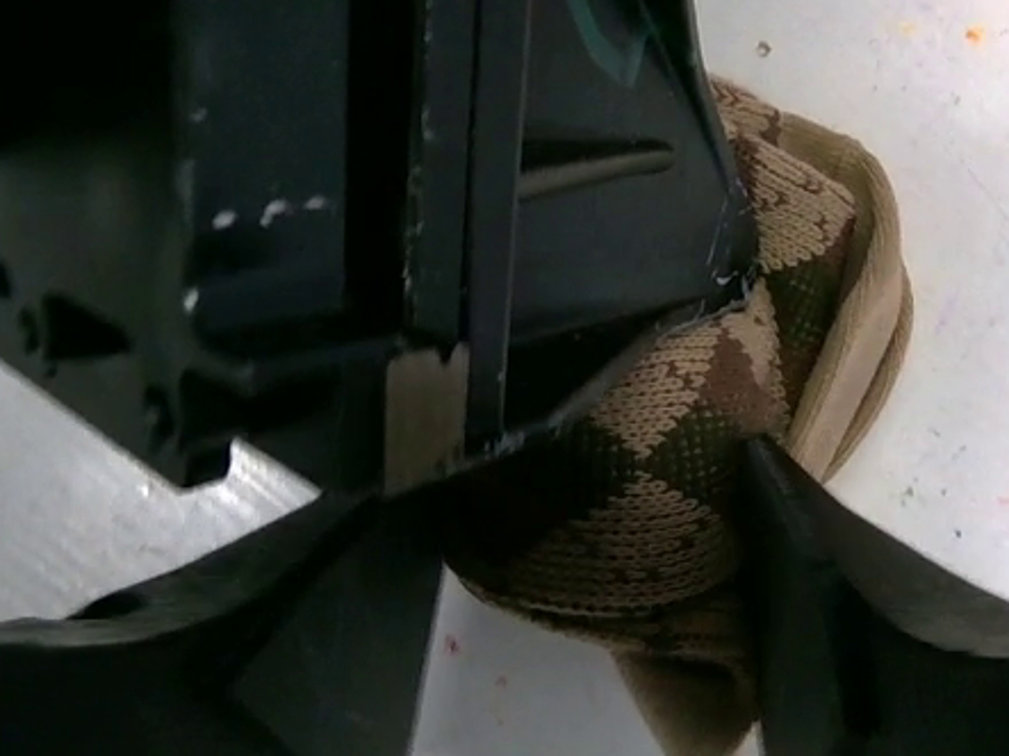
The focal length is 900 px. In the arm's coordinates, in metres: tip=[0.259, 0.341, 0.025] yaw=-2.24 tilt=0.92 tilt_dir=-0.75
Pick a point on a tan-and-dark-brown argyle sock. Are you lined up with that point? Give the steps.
Tan-and-dark-brown argyle sock: at (606, 545)
Where the gripper would land, going straight down: (590, 448)
Offset right in the picture ≈ 0.000 m
Offset up in the picture ≈ -0.010 m
Picture right, in the arm's axes = (cos(yaw), sin(yaw)) = (cos(-2.24), sin(-2.24)) = (-0.620, -0.784)
Picture up, in the arm's axes = (-sin(yaw), cos(yaw)) = (0.784, -0.620)
Move = offset right × picture right + offset up × picture up = 0.000 × (-0.620, -0.784) + (-0.010) × (0.784, -0.620) = (-0.008, 0.006) m
Target = tip + move = (0.259, 0.341) + (-0.008, 0.006) = (0.251, 0.347) m
Distance to move = √((-0.008)² + 0.006²) = 0.010 m
Lined up (within 0.02 m)? 0.010 < 0.02, so yes
